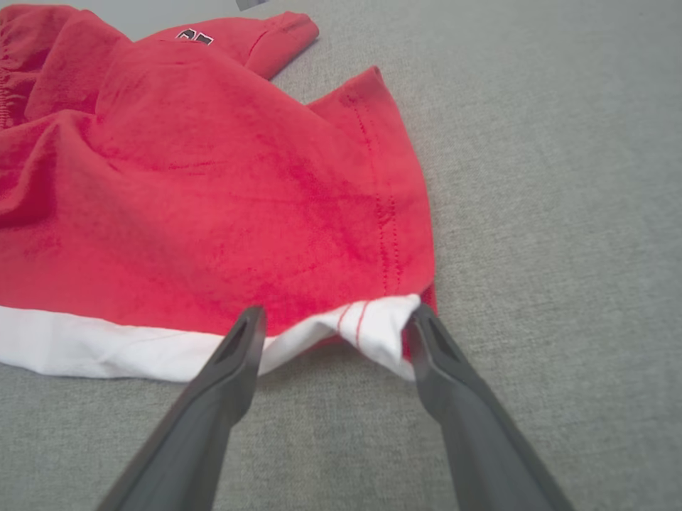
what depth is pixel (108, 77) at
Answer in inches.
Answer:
7.2 inches
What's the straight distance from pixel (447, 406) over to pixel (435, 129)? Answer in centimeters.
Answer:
11.9 centimeters
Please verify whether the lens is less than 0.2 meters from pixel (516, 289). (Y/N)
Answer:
Y
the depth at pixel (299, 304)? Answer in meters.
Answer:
0.125 meters
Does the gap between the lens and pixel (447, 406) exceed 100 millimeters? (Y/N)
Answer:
N
